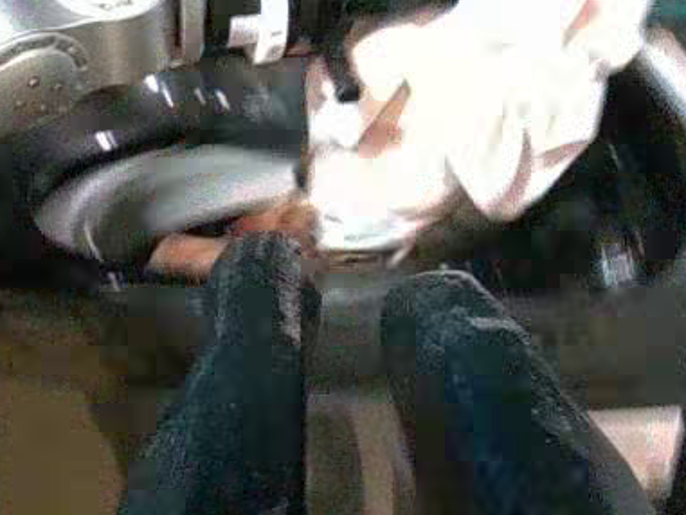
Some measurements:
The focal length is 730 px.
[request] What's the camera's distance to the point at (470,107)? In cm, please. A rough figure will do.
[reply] Around 33 centimetres
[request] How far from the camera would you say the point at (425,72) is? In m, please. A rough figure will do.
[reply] Around 0.33 metres
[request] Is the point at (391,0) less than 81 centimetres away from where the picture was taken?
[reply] Yes
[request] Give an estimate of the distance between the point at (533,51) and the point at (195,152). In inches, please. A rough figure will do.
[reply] Around 16 inches
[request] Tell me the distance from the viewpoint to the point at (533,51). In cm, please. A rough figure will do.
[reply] Around 32 centimetres
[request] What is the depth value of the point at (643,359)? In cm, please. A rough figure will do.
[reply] Around 32 centimetres
